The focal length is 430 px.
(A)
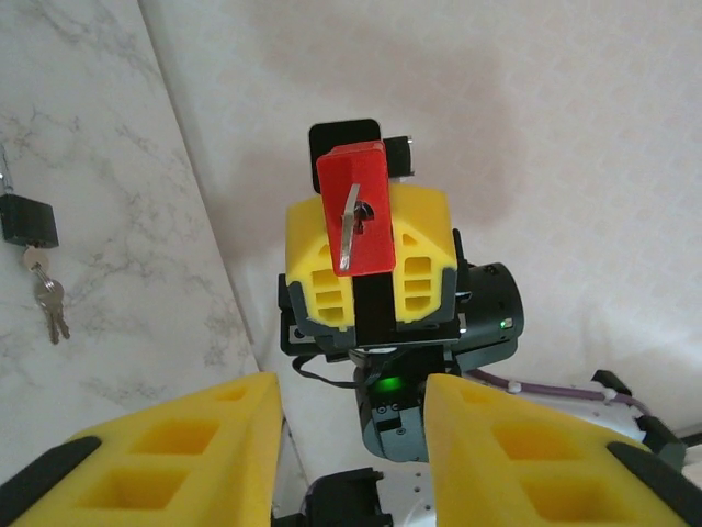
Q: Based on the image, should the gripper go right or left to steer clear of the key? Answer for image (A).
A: right
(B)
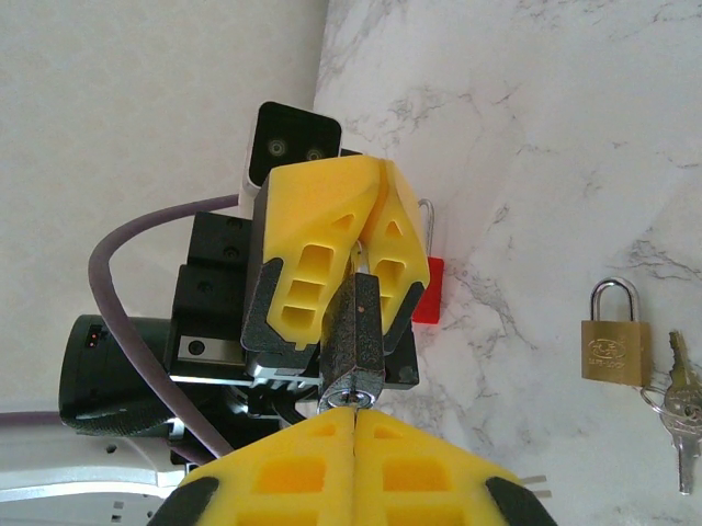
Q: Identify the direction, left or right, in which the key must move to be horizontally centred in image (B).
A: left
